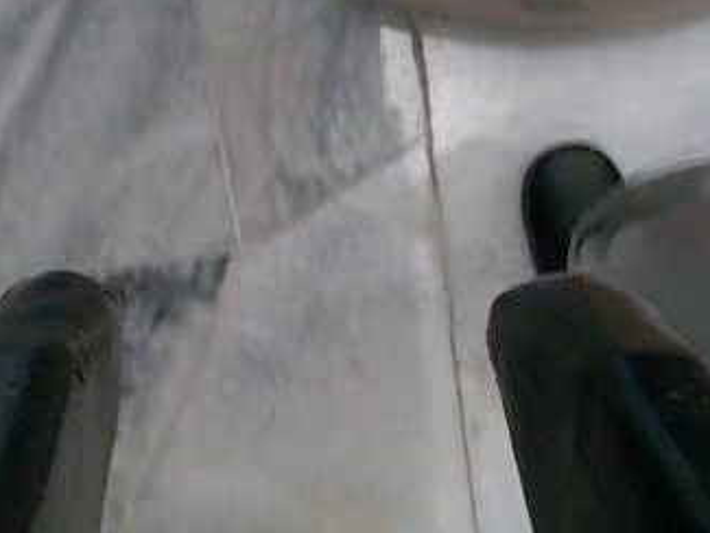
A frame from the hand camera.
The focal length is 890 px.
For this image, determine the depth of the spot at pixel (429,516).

Roughly 66.2 cm.

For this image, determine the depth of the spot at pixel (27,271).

Roughly 64.3 cm.

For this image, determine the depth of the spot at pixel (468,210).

Roughly 62.5 cm.

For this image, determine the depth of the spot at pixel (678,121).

Roughly 61.0 cm.

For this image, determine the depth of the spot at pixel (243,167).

Roughly 62.4 cm.

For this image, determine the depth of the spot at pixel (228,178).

Roughly 62.6 cm.

